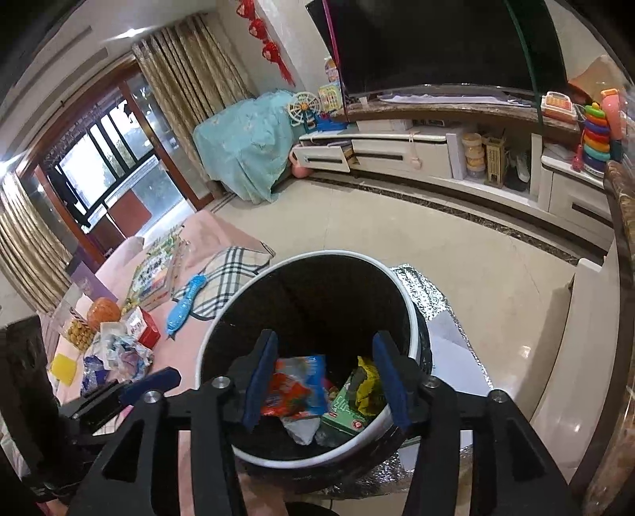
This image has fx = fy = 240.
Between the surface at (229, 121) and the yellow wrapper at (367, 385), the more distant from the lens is the surface at (229, 121).
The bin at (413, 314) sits 16cm from the camera.
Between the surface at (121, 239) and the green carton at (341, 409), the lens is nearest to the green carton at (341, 409).
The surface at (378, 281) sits 21cm from the camera.
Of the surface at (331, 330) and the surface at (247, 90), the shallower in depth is the surface at (331, 330).
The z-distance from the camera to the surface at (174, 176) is 216cm.
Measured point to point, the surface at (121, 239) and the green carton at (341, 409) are 425cm apart.
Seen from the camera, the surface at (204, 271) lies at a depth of 39cm.
